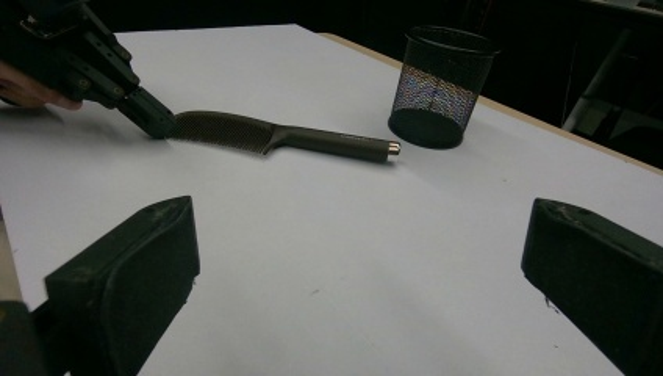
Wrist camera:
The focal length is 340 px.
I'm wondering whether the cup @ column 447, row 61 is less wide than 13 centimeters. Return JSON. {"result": true}
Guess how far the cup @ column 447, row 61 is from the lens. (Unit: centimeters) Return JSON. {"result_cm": 29.5}
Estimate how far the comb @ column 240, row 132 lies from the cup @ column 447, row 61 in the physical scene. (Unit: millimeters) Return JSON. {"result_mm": 193}
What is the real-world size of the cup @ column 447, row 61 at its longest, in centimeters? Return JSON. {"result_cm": 12.3}
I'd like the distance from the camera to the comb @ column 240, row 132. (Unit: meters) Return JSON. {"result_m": 0.306}
